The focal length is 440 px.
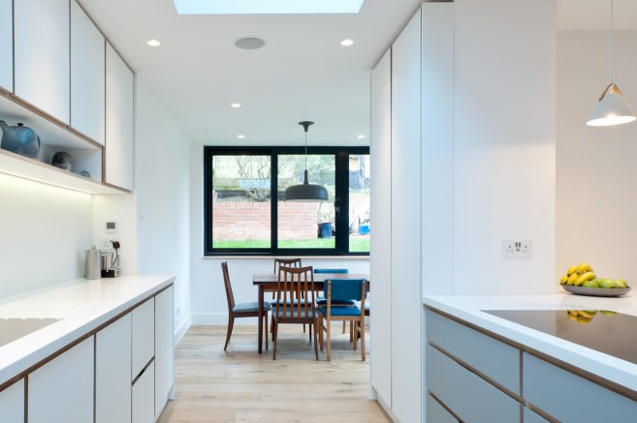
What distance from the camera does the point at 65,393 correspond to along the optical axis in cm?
127

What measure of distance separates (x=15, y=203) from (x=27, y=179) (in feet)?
0.58

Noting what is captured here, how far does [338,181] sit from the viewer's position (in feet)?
21.1

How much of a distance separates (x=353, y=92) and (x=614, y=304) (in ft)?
8.52

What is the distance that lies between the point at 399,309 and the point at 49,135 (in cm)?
223

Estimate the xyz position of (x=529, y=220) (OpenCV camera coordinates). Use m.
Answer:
(1.08, 0.05, 2.52)

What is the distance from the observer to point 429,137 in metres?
2.46

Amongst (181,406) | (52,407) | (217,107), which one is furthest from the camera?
(217,107)

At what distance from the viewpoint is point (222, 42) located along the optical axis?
2834mm

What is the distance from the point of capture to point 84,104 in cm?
228

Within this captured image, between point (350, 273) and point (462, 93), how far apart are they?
3.79 meters

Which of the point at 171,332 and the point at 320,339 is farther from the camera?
the point at 320,339

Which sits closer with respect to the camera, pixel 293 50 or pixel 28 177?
pixel 28 177

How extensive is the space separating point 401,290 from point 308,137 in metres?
3.55

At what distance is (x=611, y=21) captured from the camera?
272cm

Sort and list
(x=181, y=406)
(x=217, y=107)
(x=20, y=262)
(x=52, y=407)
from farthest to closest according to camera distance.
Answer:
(x=217, y=107) > (x=181, y=406) > (x=20, y=262) > (x=52, y=407)

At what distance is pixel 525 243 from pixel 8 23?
256cm

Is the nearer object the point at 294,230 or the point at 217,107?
the point at 217,107

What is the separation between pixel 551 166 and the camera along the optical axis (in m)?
2.53

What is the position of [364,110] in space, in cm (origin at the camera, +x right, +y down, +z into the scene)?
(43, -102, 471)

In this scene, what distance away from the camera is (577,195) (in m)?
2.95

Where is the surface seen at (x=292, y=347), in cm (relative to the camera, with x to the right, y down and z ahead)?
(-31, 152, 485)

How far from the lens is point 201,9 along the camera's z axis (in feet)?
8.04
